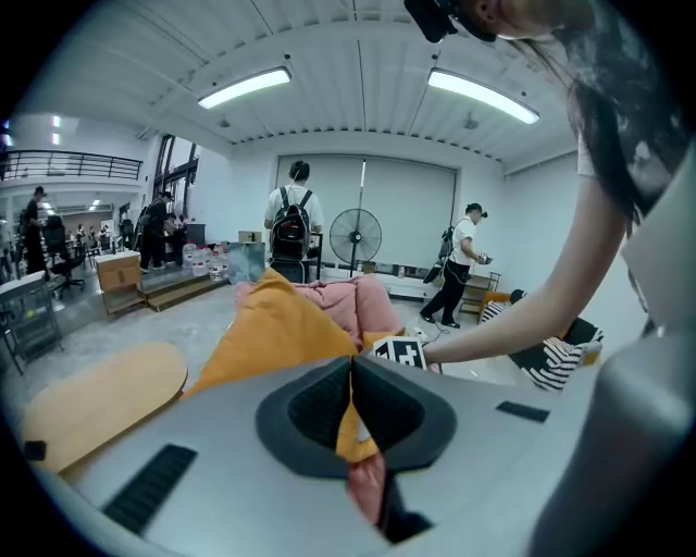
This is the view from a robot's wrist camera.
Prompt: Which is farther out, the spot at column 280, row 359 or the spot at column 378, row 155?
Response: The spot at column 378, row 155.

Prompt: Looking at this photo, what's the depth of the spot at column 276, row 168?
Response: 277 centimetres.

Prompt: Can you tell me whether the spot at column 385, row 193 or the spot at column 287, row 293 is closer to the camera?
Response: The spot at column 287, row 293.

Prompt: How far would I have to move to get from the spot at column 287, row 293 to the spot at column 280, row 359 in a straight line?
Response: 18 centimetres.

